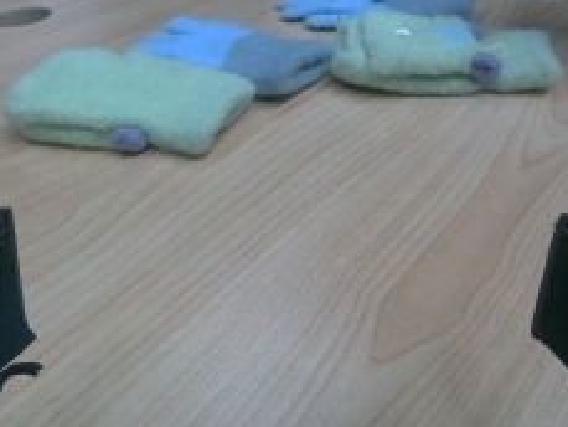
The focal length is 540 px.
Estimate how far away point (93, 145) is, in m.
0.256
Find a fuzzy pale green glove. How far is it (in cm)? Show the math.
Position in the image: (405, 53)
Endpoints: (340, 47), (559, 67)
Apparent size = sqrt((559 - 340)**2 + (67 - 47)**2) = 220 px
Actual size ~ 11.2 cm
Depth = focal length * actual size / apparent size = 540 * 11.2 / 220 = 27.5 cm
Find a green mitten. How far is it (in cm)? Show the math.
Position in the image: (102, 98)
Endpoints: (10, 88), (239, 115)
Apparent size = sqrt((239 - 10)**2 + (115 - 88)**2) = 231 px
Actual size ~ 11.3 cm
Depth = focal length * actual size / apparent size = 540 * 11.3 / 231 = 26.4 cm
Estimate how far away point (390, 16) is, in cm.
30.6
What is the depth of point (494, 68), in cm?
27.0
